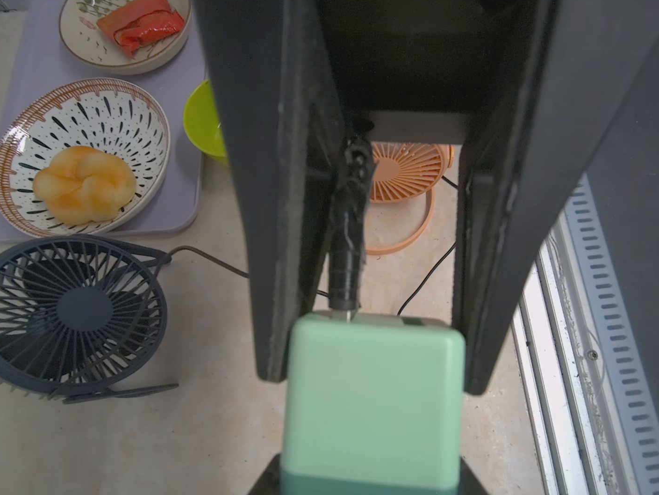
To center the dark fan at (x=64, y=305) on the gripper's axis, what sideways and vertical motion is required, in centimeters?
Left by 23.6 centimeters, down by 4.4 centimeters

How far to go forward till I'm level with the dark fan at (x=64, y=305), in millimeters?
Around 157 millimeters

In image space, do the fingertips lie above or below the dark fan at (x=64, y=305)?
Below

